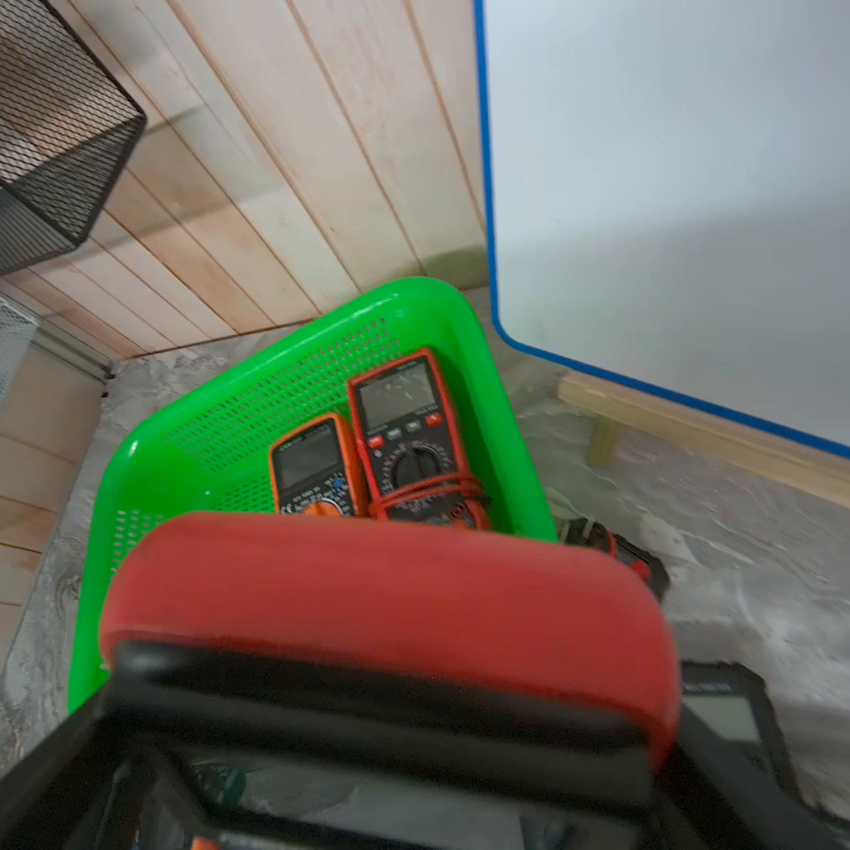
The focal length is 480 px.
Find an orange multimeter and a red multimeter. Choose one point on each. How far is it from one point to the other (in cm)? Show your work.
Orange multimeter: pixel (313, 458), depth ≈ 41.2 cm
Red multimeter: pixel (421, 482), depth ≈ 33.0 cm
Offset across the image ≈ 8.8 cm
Depth offset = 41.2 - 33.0 = 8.2 cm
Distance = √(offset across the image² + depth offset²) = √(8.8² + 8.2²) = 12.0 cm
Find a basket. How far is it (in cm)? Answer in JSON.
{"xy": [190, 462], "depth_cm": 48.0}
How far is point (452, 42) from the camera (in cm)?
30.1
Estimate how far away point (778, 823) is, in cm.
5.8
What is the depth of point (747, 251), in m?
0.20
